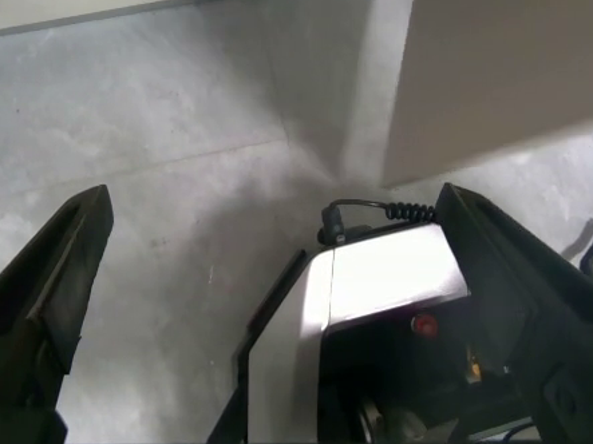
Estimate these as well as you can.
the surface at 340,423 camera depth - 538 millimeters
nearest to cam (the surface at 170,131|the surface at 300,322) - the surface at 300,322
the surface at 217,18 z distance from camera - 758 millimeters
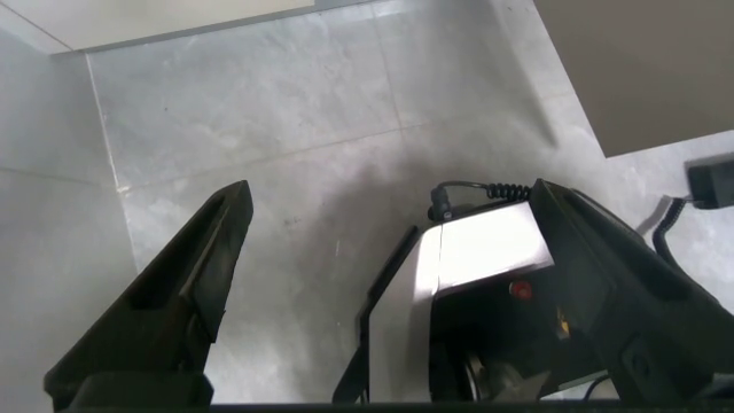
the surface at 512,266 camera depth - 538 millimeters
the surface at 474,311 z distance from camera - 541 millimeters
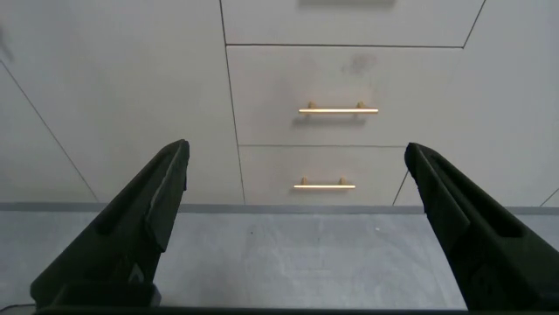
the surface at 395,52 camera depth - 502 millimeters
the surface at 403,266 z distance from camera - 763 millimeters
